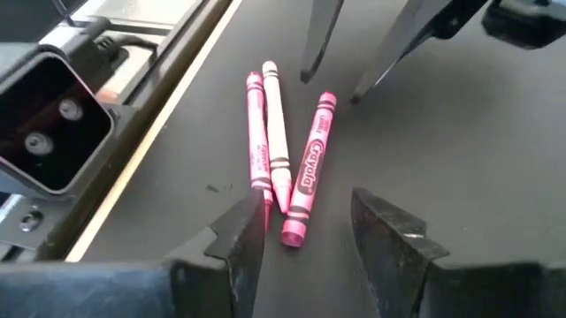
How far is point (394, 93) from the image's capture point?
0.161 metres

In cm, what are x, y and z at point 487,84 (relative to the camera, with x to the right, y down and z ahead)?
(11.6, -4.2, 16.1)

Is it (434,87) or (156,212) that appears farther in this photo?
(434,87)

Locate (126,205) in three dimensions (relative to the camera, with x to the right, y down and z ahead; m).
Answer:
(-0.069, 0.020, 0.126)

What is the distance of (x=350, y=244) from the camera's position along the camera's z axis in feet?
0.367

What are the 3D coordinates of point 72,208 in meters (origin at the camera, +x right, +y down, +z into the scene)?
(-0.089, 0.021, 0.122)

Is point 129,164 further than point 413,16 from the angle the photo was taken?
Yes

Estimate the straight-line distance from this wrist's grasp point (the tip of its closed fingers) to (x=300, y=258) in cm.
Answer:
2.0

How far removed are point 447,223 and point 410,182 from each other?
22 mm

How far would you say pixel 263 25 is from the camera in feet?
0.685

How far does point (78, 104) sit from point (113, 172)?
3.6 centimetres

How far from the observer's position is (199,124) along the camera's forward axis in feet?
0.504

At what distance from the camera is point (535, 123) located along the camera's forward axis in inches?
5.64

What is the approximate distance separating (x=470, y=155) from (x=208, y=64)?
0.157m

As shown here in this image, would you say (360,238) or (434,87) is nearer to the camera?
(360,238)

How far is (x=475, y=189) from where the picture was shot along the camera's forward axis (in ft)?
0.404

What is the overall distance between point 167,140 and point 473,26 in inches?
8.40

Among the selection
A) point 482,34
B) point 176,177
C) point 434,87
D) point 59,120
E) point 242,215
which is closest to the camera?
point 242,215

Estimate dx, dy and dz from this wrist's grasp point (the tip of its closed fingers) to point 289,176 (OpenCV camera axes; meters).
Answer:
(-0.008, -0.011, 0.014)

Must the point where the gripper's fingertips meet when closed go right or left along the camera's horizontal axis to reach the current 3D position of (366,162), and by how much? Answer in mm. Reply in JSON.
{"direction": "right", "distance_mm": 28}

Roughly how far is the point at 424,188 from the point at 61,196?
0.494 ft

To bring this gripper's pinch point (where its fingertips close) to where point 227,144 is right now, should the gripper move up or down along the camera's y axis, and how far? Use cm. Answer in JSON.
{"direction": "up", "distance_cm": 2.6}

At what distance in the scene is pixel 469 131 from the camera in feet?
0.466

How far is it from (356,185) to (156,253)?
0.087 m

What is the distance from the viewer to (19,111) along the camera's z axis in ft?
0.320

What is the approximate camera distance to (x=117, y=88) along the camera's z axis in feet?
0.536

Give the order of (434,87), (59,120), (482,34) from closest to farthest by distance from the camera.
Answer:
(59,120) → (434,87) → (482,34)
